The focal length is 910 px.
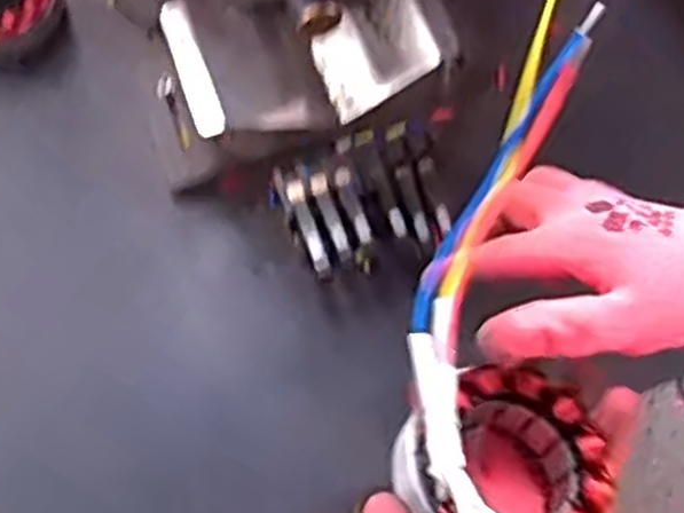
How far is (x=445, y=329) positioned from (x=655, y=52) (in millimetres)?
414

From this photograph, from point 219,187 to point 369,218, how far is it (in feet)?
0.36

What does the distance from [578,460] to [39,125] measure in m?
0.47

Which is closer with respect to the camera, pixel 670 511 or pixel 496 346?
pixel 496 346

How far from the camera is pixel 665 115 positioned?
668 millimetres

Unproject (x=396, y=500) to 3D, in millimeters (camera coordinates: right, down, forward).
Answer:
(22, 96, 359)

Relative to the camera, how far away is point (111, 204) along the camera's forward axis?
66.4 cm

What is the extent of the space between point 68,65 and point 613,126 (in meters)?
0.41

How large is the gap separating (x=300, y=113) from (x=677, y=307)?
32.6 centimetres

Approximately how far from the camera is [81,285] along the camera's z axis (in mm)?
643

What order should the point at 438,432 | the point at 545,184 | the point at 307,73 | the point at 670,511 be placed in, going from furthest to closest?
the point at 670,511 > the point at 307,73 > the point at 545,184 > the point at 438,432

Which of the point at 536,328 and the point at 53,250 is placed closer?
the point at 536,328

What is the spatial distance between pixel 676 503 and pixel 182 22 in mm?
1038

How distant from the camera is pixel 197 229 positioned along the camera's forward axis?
66.8 centimetres

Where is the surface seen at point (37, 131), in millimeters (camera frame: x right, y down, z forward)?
(-217, -90, 669)

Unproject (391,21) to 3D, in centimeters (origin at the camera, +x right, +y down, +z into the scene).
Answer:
(3.4, -16.2, 62.5)

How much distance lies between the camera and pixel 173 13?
2.003 ft

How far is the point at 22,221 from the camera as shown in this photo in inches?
25.47

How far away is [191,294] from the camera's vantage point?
0.66m

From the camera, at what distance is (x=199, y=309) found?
66.2cm

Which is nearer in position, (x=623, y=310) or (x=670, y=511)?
(x=623, y=310)

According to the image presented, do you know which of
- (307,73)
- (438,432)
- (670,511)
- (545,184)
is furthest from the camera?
(670,511)

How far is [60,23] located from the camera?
680 mm
